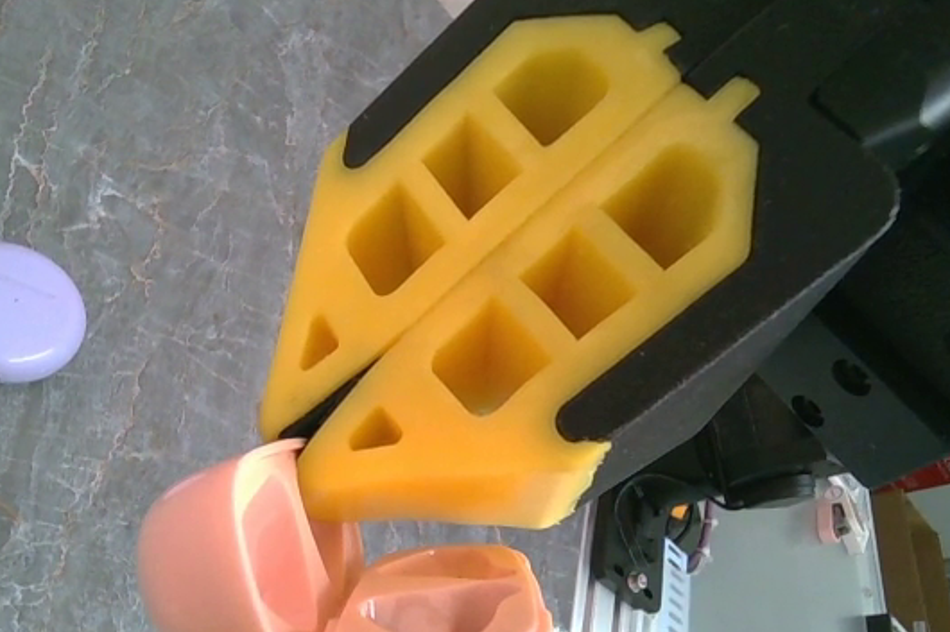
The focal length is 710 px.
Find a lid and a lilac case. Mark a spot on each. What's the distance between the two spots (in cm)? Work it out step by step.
Lid: pixel (244, 579), depth ≈ 6.2 cm
Lilac case: pixel (0, 312), depth ≈ 22.9 cm
Offset across the image ≈ 13.7 cm
Depth offset = 22.9 − 6.2 = 16.7 cm
Straight-line distance = √(offset across the image² + depth offset²) = √(13.7² + 16.7²) = 21.6 cm
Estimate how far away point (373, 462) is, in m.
0.077
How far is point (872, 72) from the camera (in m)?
0.067
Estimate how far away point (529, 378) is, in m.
0.080
